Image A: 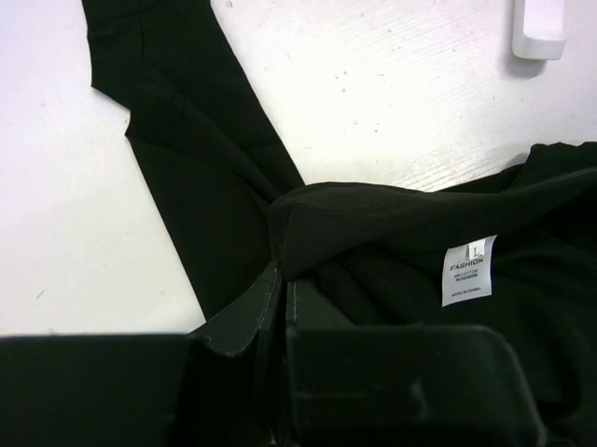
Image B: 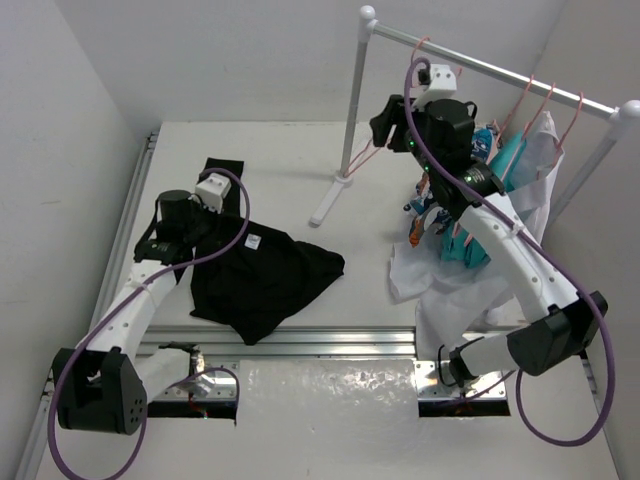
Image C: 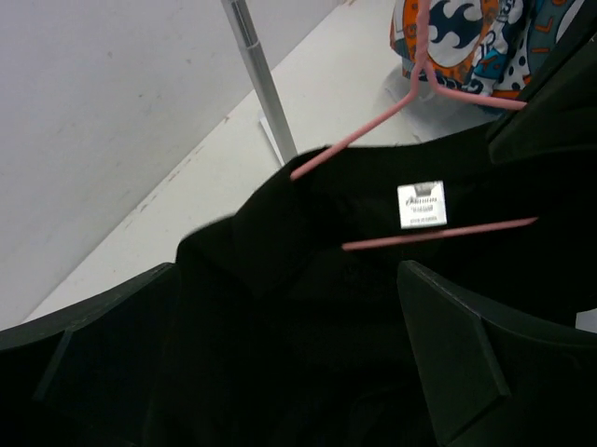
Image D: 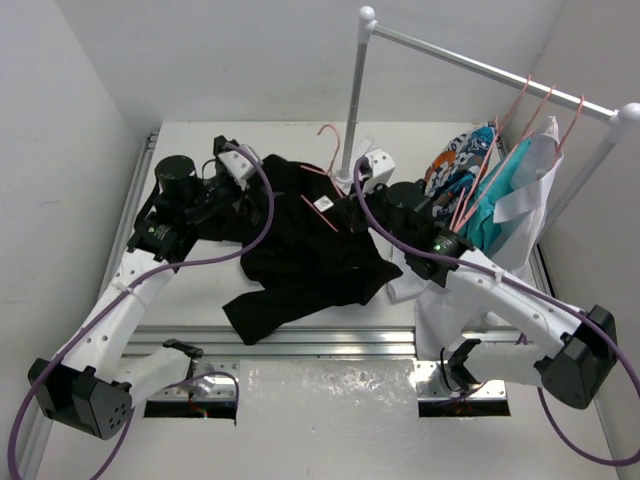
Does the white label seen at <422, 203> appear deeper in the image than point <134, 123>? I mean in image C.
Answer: no
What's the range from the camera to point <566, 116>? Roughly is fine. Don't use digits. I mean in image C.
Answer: eighteen centimetres
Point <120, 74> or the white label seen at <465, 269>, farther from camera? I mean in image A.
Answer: point <120, 74>
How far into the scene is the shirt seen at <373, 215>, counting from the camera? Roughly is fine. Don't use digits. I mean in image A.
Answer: fourteen centimetres
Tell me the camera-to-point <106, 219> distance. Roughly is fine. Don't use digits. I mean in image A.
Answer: thirty-two centimetres
